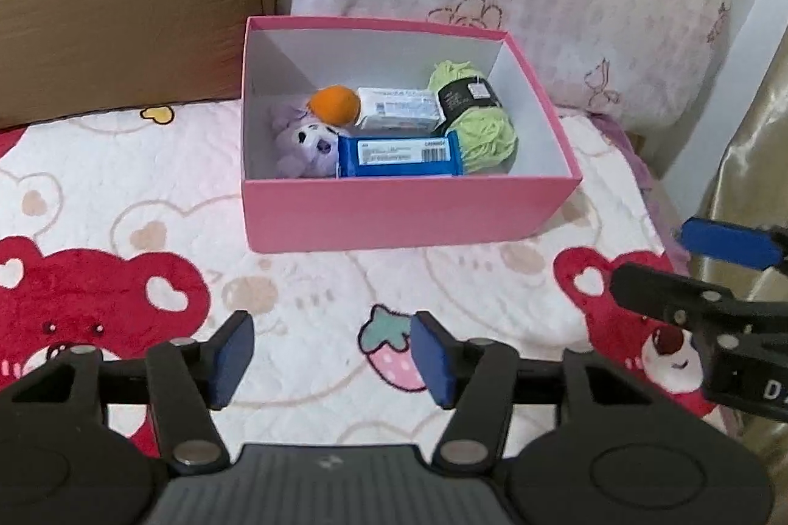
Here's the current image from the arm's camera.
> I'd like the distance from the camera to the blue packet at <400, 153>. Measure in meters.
0.420 m
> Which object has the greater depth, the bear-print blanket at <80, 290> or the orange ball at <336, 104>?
the orange ball
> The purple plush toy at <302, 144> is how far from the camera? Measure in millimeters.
417 mm
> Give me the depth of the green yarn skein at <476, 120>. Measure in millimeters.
417 mm
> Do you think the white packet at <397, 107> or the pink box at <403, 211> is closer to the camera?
the pink box
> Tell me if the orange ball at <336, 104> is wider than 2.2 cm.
yes
